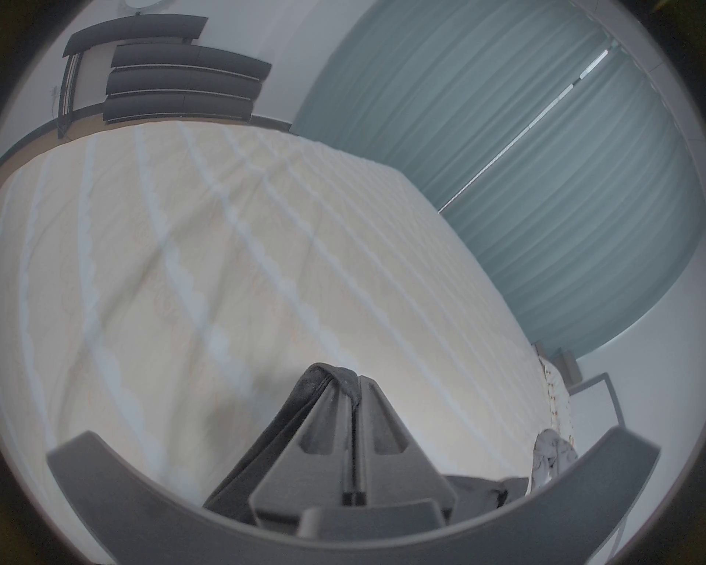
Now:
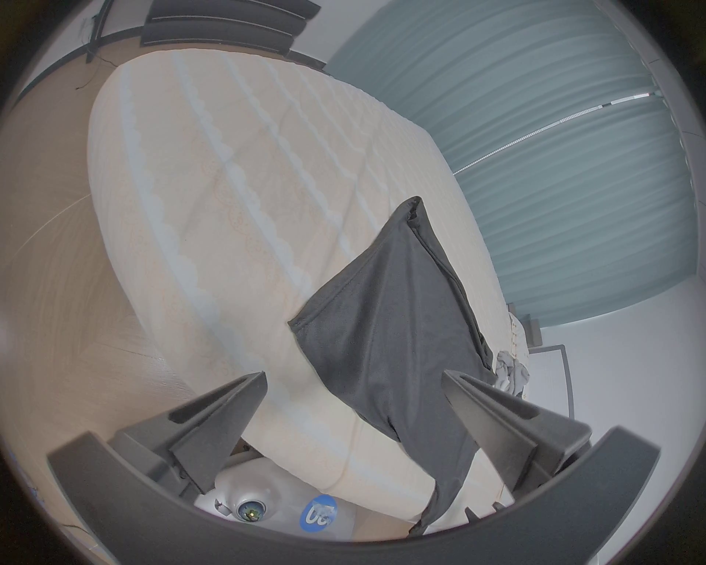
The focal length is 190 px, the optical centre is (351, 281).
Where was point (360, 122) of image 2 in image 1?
[222, 167]
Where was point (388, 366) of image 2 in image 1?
out of view
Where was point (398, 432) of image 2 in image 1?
out of view
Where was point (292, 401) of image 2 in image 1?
out of view
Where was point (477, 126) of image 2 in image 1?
[456, 149]
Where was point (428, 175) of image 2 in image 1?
[389, 221]
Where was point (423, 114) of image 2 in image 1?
[396, 151]
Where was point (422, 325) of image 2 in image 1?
out of view
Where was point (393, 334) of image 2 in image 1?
out of view
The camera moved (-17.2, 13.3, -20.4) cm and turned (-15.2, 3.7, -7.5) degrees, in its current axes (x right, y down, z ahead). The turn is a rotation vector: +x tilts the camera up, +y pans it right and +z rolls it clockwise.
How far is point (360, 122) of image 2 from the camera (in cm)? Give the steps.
In image 1: (222, 167)
Lens distortion: too large to triangulate
Depth ~ 33.8 cm
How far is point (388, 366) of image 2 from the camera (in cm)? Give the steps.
In image 1: out of view, so can't triangulate
Depth ~ 20.5 cm
